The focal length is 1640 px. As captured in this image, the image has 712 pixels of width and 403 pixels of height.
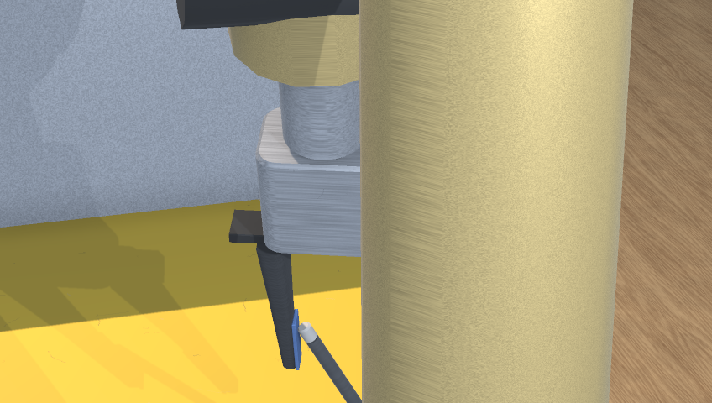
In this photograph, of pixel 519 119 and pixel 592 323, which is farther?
pixel 592 323

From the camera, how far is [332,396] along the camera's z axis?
115.4 cm

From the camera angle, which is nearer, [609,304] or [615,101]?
[615,101]

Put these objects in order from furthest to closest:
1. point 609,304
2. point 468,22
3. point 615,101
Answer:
point 609,304 → point 615,101 → point 468,22

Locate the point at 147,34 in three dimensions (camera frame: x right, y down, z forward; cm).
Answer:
(-17.5, -14.0, 138.1)

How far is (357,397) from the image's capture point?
893mm

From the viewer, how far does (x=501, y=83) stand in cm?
45.2

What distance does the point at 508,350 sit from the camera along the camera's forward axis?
48.6cm

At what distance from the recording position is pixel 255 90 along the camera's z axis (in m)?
1.425

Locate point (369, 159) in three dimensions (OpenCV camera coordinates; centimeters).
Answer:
(0.4, -1.2, 48.9)

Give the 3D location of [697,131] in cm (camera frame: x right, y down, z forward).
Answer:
(77.7, -16.0, 374.4)

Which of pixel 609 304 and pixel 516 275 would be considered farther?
pixel 609 304

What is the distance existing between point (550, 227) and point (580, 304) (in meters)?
0.031

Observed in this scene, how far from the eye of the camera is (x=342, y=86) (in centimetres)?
72.4

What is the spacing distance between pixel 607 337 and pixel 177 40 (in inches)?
36.32

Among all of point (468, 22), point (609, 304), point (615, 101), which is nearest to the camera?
point (468, 22)

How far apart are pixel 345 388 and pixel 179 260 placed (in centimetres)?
49.2

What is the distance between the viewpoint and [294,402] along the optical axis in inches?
45.18

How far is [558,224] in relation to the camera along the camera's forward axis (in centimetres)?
47.4

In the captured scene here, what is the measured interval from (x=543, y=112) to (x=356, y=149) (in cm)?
30.0

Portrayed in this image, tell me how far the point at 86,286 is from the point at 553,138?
35.28 inches

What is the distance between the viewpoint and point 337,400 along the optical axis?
3.774 ft

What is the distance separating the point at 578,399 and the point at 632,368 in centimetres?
230.4
